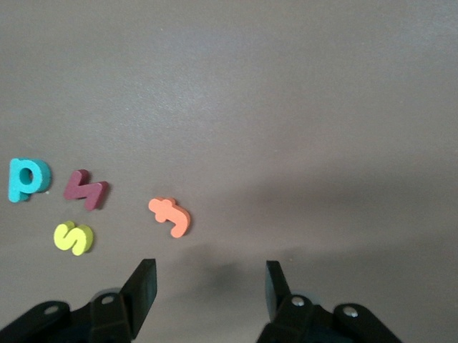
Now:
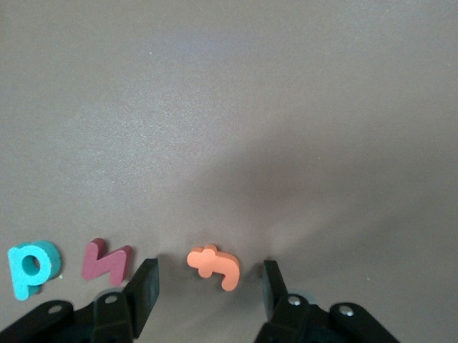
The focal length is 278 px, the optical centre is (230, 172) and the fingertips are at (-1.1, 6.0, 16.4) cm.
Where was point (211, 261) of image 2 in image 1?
[167, 210]
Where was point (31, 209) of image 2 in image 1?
[36, 132]
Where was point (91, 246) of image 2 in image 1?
[76, 173]
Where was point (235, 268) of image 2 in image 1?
[185, 221]
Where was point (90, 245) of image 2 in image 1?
[75, 172]
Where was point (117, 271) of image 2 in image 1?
[91, 199]
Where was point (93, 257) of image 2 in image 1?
[76, 182]
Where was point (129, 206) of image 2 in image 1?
[114, 150]
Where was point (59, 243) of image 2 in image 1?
[52, 165]
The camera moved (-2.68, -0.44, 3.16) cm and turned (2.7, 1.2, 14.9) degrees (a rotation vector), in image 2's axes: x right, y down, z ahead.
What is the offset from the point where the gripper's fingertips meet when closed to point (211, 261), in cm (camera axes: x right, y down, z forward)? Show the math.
Match in image 1: (167, 210)
Lens distortion: small
Without the rotation = (167, 210) rotated by (-2.7, -1.2, -14.9) degrees = (174, 239)
Shift in x = 174 - 211 = -37 px
Pixels from centre = 174 - 230 = -56 px
Depth = (focal length · move right - pixels from centre · move ahead) / shift = (278 · (-2.68) - (-56) · 3.16) / (-37) = (-745.04 - (-176.96)) / (-37) = -568.08 / (-37) = 15.4 cm
Right of the camera = (x - centre x) · depth / focal length = (211 - 230) · 15.4 / 278 = -1.1 cm
Down from the camera = (y - centre y) · depth / focal length = (261 - 172) · 15.4 / 278 = 4.9 cm
Offset = (right, down, depth) - fingertips = (-1.1, 4.9, 15.4) - (-1.1, 6.0, 16.4) = (0.0, -1.1, -1.0) cm
Would the fingertips close on that exact spot? maybe
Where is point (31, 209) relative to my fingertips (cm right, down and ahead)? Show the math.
Match in image 1: (36, 132)
Lens distortion: small
Without the rotation = (36, 132) rotated by (-2.7, -1.2, -14.9) degrees = (25, 197)
Shift in y = 197 - 209 = -12 px
Pixels from centre = 197 - 172 = 25 px
Depth = (focal length · move down - pixels from centre · move ahead) / shift = (278 · (-0.44) - 25 · 3.16) / (-12) = (-122.32 - 79) / (-12) = -201.32 / (-12) = 16.8 cm
Right of the camera ≈ -12.2 cm
Down from the camera ≈ 2.2 cm
Offset = (right, down, depth) - fingertips = (-12.2, 2.2, 16.8) - (-1.1, 6.0, 16.4) = (-11.1, -3.8, 0.4) cm
Would the fingertips close on that exact spot? no
